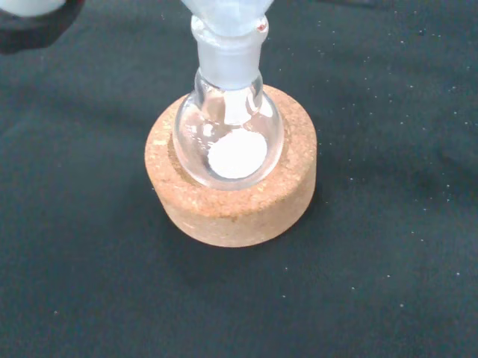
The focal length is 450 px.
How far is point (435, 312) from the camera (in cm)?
18.5
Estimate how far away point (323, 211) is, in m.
0.21
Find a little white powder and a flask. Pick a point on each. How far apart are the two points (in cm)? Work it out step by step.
Little white powder: pixel (237, 154), depth ≈ 19.0 cm
Flask: pixel (227, 134), depth ≈ 18.6 cm
Gap in the image plane ≈ 0.9 cm
Depth gap = 19.0 - 18.6 = 0.4 cm
Straight-line distance = sqrt(gap in the image plane^2 + depth gap^2) = sqrt(0.9^2 + 0.4^2) = 1.0 cm
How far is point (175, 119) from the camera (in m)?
0.20
